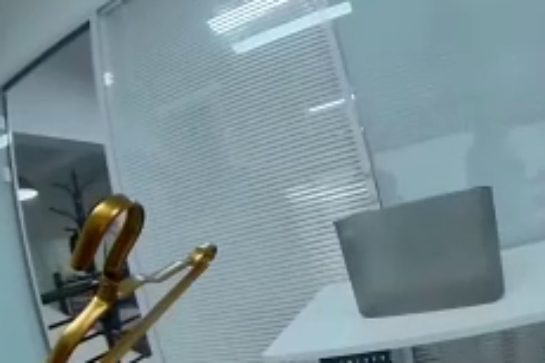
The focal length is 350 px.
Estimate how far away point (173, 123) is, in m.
1.446
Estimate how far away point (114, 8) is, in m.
1.532
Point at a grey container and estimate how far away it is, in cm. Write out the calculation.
Position in the image: (418, 253)
Edge pixels: (346, 267), (498, 242)
Apparent size = sqrt((498 - 346)^2 + (267 - 242)^2) = 154 px
Real size ≈ 32.2 cm
Depth = focal length * real size / apparent size = 350 * 32.2 / 154 = 73.2 cm
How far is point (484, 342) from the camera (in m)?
1.144
